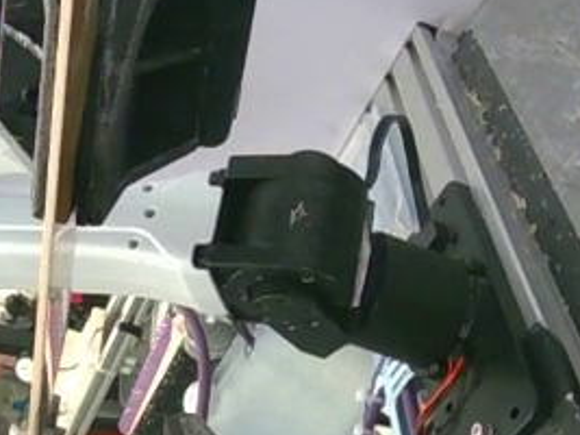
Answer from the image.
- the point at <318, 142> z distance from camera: 0.835 m
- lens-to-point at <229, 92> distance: 0.246 m
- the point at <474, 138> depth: 0.623 m
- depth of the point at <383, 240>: 0.518 m
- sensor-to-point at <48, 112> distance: 0.172 m
